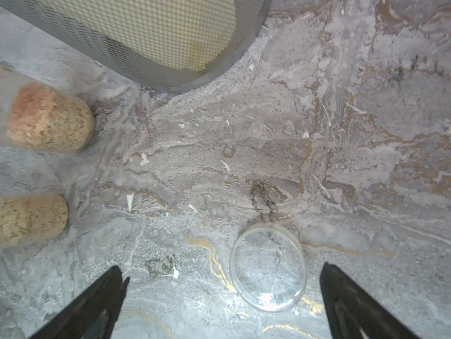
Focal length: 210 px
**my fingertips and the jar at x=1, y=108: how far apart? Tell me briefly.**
The fingertips are 0.241 m from the jar at x=1, y=108.

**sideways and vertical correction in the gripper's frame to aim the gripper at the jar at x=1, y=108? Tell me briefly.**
Move 0.204 m to the left and 0.044 m up.

